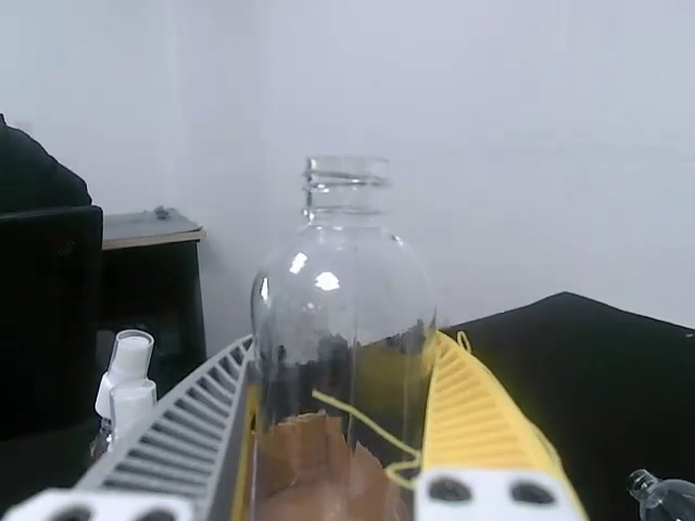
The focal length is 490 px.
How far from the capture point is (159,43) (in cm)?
158.5

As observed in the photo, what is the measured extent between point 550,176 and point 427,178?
0.238 m

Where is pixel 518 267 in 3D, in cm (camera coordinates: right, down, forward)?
(28.6, 2.2, 77.1)

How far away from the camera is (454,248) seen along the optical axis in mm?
874

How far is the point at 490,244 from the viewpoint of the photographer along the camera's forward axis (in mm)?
810

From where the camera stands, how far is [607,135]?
0.632m

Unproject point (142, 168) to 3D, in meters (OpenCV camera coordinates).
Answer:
(-0.652, -0.288, 1.677)

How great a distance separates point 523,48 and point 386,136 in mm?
317

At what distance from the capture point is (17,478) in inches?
15.06

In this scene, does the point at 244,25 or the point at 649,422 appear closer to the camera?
the point at 649,422

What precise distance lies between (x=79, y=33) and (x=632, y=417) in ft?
5.753

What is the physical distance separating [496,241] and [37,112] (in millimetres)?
1509

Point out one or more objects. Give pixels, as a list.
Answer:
- uncapped clear bottle (342, 325)

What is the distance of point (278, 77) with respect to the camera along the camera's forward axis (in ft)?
4.109

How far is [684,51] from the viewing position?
54.9 centimetres

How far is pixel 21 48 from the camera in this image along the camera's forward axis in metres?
1.535

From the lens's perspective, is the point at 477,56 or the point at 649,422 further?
the point at 477,56

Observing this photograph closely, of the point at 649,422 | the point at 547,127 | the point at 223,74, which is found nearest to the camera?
the point at 649,422
